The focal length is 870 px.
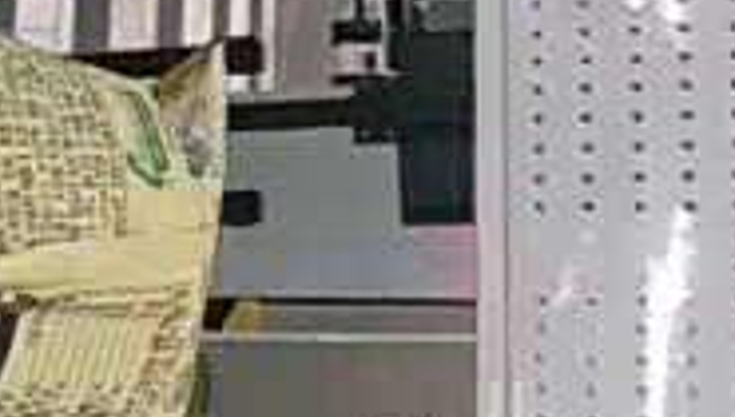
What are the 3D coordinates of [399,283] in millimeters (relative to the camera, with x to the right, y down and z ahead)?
(72, 191, 2177)

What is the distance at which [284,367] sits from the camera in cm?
215.5

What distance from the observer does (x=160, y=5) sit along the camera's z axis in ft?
13.17

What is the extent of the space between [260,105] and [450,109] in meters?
0.31

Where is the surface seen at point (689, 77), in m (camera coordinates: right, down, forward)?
(0.167, -0.068, 0.488)

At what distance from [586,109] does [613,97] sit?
16mm

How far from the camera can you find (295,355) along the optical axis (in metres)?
2.16

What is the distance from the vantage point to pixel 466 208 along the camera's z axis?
1.53 meters

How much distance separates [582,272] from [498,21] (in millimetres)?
144

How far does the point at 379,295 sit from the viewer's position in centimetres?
218.1

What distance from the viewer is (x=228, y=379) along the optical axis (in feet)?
7.10

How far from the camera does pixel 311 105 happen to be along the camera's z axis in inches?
56.88

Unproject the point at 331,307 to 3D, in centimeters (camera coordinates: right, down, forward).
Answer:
(-9.8, 25.7, 221.9)

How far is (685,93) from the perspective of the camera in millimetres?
487

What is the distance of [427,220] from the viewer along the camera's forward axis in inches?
60.79
